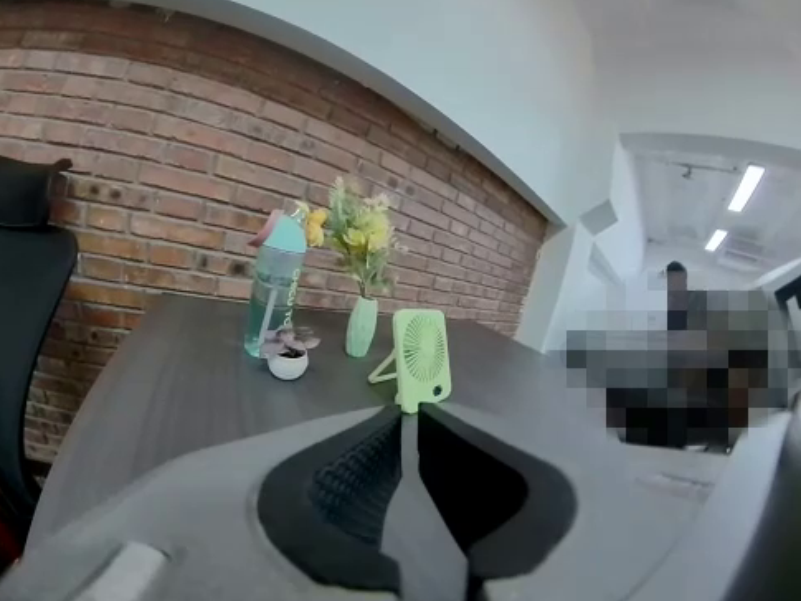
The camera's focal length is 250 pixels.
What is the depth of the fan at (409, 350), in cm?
39.5
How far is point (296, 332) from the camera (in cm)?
35.9
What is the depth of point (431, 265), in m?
0.965
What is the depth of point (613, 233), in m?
1.983
